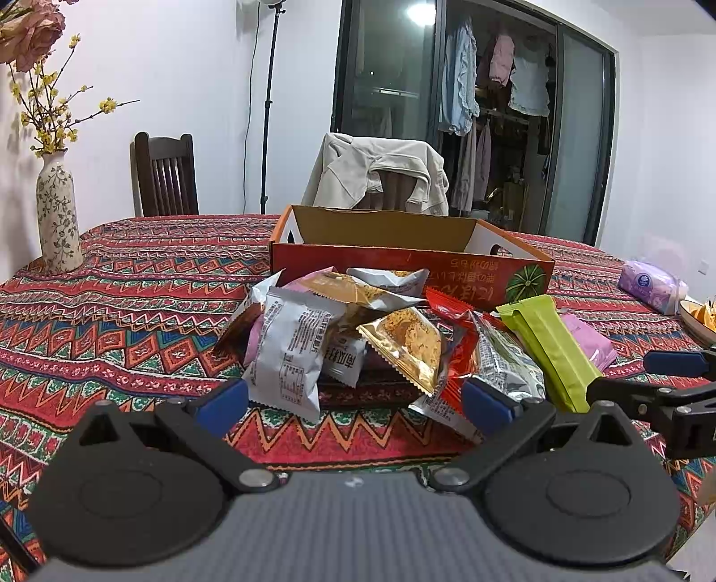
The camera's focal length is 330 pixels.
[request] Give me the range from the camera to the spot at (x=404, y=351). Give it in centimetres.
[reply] 21.4cm
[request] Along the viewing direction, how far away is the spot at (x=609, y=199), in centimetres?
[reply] 217.5cm
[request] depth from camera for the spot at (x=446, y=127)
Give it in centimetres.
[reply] 244.6cm
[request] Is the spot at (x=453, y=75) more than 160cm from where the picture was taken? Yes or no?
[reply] yes
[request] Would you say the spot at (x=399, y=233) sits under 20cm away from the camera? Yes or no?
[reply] no
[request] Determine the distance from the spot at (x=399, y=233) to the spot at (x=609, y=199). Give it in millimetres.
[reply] 2766mm
